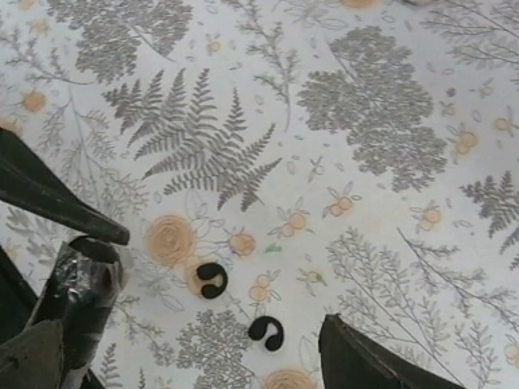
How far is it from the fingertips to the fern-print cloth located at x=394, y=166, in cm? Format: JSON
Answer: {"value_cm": 28.9}
